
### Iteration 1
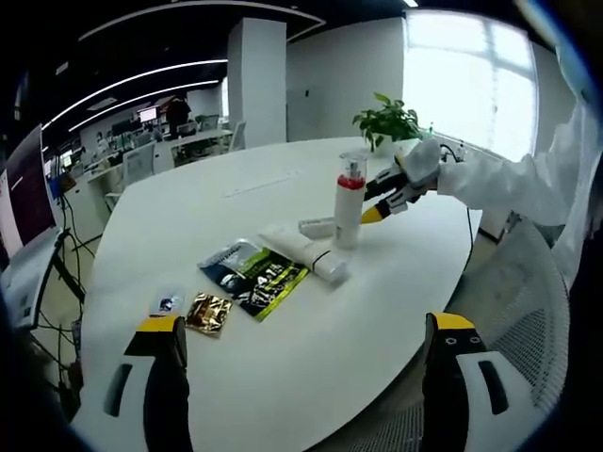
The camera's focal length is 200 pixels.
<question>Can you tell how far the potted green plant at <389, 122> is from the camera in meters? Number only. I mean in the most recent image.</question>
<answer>0.85</answer>

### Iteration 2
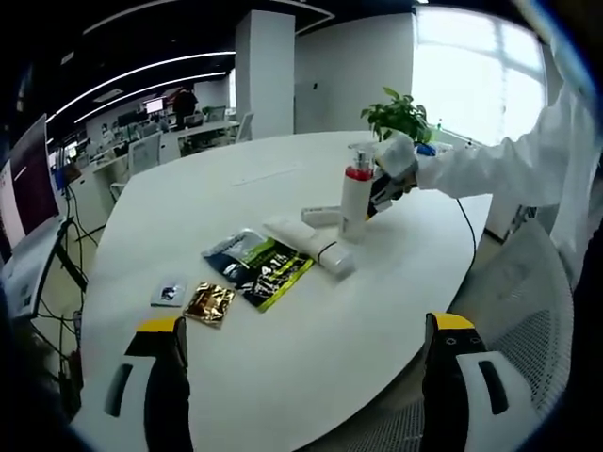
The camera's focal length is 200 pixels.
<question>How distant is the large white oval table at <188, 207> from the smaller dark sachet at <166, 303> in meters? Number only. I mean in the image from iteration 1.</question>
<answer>0.33</answer>

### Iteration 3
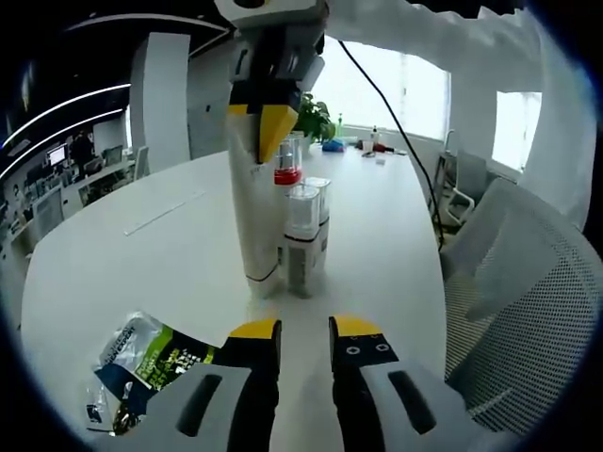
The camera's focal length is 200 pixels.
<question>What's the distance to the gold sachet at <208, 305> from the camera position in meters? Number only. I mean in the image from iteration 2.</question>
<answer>0.24</answer>
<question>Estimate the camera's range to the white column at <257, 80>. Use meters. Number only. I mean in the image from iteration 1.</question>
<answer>2.26</answer>
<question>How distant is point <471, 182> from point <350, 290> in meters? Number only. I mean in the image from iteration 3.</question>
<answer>1.80</answer>
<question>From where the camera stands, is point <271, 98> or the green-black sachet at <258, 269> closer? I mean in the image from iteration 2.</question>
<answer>green-black sachet at <258, 269></answer>
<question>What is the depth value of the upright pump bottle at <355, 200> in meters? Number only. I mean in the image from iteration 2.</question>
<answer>0.31</answer>
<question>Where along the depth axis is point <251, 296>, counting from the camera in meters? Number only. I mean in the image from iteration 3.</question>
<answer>0.21</answer>
